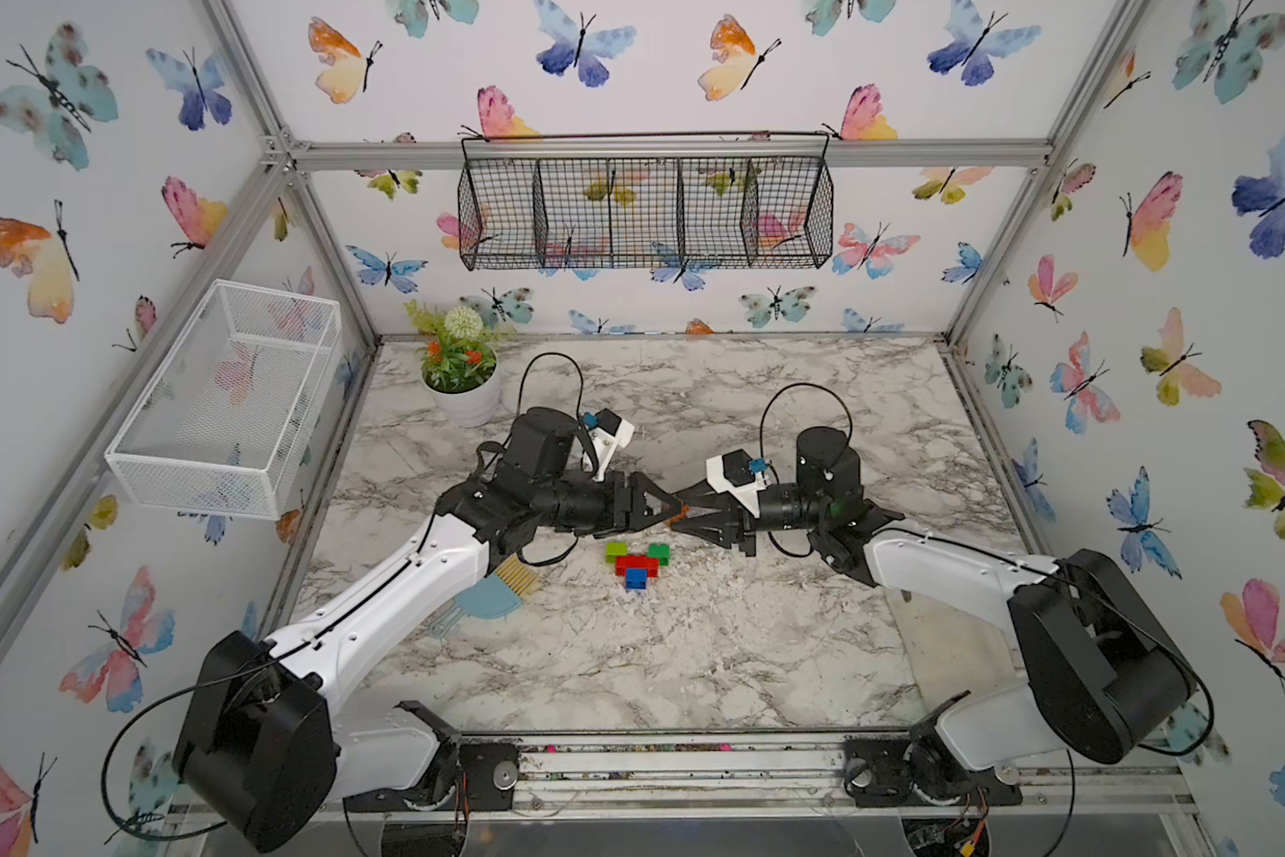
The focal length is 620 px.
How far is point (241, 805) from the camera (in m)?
0.409
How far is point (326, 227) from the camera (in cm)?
106.0
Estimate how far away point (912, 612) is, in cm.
88.2
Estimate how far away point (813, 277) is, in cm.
117.5
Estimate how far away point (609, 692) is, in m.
0.823
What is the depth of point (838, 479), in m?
0.661
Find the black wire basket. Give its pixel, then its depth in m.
(661, 198), 0.991 m
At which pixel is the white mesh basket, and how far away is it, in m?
(238, 397), 0.880 m
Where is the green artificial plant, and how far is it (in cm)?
(458, 354), 99.3 cm
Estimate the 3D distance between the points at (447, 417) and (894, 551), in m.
0.772
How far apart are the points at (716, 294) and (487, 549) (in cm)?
78.6
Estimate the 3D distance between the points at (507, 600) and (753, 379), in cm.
59.6
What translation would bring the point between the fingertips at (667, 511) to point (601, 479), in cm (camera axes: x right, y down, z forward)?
-7.8, -4.6, -4.7
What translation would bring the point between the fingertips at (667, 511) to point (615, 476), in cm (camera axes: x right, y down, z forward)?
-6.2, -5.3, -7.6
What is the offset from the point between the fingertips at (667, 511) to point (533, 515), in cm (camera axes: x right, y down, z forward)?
-14.1, -2.3, -14.0
